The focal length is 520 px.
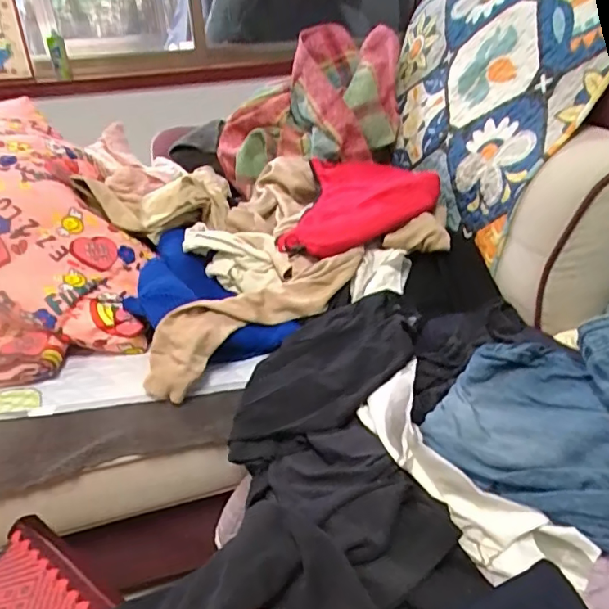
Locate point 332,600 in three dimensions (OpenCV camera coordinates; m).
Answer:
(0.027, 0.280, 0.495)

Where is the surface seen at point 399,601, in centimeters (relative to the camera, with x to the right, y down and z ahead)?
(8.9, 27.8, 49.0)

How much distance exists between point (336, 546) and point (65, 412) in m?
0.455

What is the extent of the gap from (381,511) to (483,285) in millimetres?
486

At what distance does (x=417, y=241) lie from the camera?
923 mm

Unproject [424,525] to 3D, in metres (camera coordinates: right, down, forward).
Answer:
(0.122, 0.225, 0.534)

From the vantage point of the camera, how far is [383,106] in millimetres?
1165

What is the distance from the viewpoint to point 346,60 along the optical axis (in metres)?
1.167

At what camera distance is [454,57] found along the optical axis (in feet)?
3.403

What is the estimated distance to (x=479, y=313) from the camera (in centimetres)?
82.8

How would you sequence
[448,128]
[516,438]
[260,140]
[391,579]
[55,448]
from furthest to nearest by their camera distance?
[260,140]
[448,128]
[55,448]
[516,438]
[391,579]

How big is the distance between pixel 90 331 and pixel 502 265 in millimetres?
675

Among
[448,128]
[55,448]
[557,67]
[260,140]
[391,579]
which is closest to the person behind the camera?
[391,579]

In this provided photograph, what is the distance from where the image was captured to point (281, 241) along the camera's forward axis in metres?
0.924

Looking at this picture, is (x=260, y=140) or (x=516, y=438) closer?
(x=516, y=438)

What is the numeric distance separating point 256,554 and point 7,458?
0.406 meters

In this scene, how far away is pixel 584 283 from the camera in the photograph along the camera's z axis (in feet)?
2.600

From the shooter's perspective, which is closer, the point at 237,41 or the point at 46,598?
the point at 46,598

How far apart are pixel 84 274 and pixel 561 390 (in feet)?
2.440

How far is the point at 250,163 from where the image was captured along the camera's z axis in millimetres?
1345

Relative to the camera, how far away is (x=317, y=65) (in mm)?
1157

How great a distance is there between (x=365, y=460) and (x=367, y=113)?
2.651 feet
